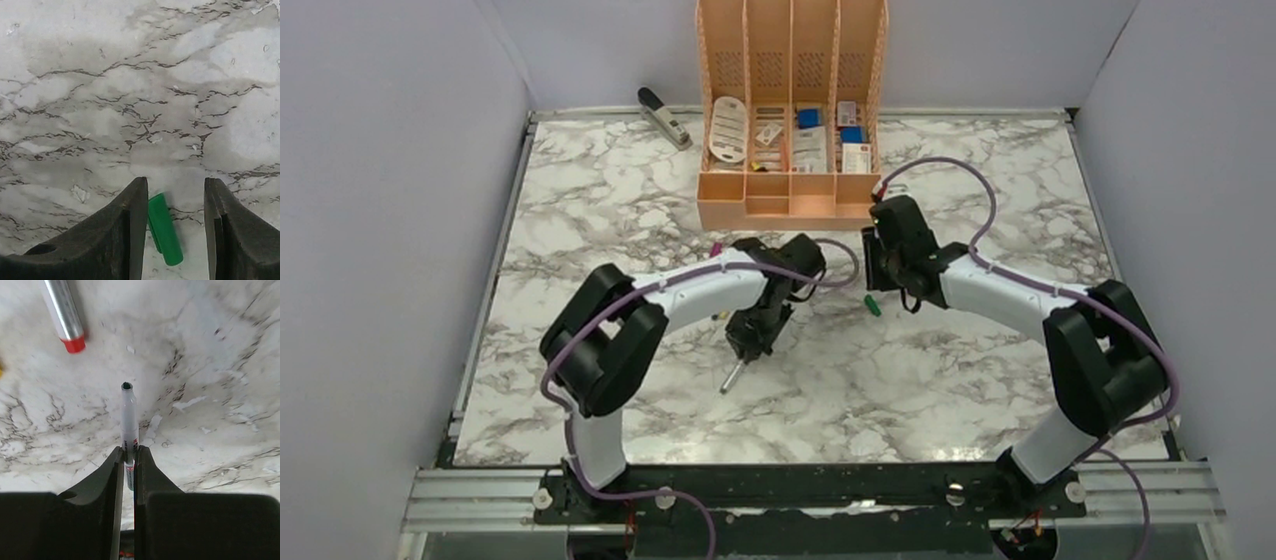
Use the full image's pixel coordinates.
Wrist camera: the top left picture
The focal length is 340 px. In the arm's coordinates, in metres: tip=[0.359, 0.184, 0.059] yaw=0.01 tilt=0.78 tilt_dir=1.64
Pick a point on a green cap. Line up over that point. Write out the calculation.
Green cap: at (164, 239)
Spot straight below the gripper: (182, 167)
Offset right in the picture ≈ -0.010 m
Offset up in the picture ≈ -0.040 m
Picture right, in the arm's axes = (cos(yaw), sin(yaw)) = (cos(0.01), sin(0.01)) = (1.000, 0.010)
Picture up, in the arm's axes = (-sin(yaw), cos(yaw)) = (-0.010, 1.000)
Move = offset right × picture right + offset up × picture up = -0.010 × (1.000, 0.010) + (-0.040) × (-0.010, 1.000) = (-0.010, -0.040) m
Goal = tip + move = (0.359, 0.184) + (-0.010, -0.040) = (0.349, 0.144) m
Length of the move = √((-0.010)² + (-0.040)²) = 0.041 m
Already lined up (within 0.02 m)? 0.041 ≥ 0.02, so no
